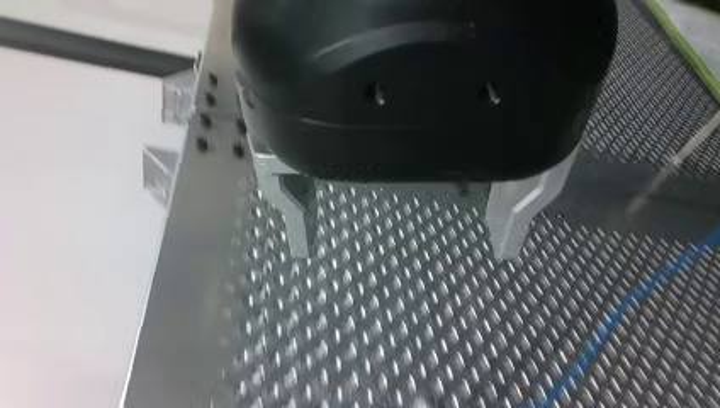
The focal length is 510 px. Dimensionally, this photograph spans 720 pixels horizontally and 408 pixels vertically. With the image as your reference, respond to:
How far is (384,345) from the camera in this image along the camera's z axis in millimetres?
361

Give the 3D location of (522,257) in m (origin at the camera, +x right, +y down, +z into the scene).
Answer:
(0.140, 0.033, 0.462)

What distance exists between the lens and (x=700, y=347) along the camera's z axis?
0.45 m

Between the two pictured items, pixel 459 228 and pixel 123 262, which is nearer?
pixel 123 262

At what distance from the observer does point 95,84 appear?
50.2 centimetres

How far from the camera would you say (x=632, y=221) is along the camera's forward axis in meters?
0.55

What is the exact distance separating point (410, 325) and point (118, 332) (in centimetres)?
20.1

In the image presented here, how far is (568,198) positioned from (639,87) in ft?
1.19

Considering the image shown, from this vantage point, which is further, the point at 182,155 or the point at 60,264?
the point at 182,155

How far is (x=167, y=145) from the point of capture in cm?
48.2

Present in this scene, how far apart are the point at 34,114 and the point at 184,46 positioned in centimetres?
16.7

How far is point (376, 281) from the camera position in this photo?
1.302 ft

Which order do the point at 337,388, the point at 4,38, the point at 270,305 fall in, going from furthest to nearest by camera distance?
the point at 4,38 > the point at 270,305 > the point at 337,388

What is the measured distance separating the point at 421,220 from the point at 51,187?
0.30 meters

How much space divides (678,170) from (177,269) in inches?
23.99

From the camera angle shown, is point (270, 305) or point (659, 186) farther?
point (659, 186)

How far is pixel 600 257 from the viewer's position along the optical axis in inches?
19.47

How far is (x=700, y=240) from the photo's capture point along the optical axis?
56.5 centimetres

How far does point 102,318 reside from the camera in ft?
1.15

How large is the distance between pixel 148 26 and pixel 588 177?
20.06 inches

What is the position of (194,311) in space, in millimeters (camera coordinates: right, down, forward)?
(-111, 60, 336)

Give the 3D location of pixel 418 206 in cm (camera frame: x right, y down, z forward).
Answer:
(4.8, -1.2, 46.6)

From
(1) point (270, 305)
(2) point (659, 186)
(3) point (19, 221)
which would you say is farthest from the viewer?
(2) point (659, 186)
